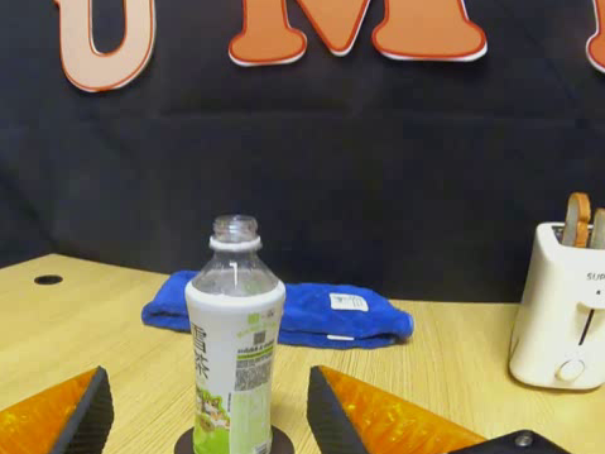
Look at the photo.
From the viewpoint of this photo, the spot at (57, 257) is 0.799 m away.
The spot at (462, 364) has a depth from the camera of 0.447 m.
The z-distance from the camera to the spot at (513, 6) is 0.497 m.
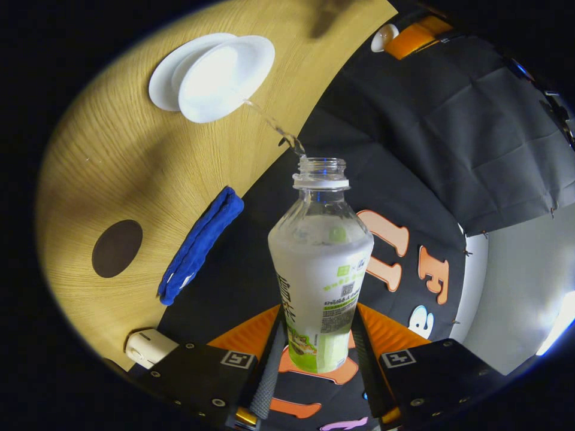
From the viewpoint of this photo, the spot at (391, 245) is 0.662 m away.
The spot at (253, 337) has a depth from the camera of 0.089 m.
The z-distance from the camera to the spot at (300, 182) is 0.093 m.
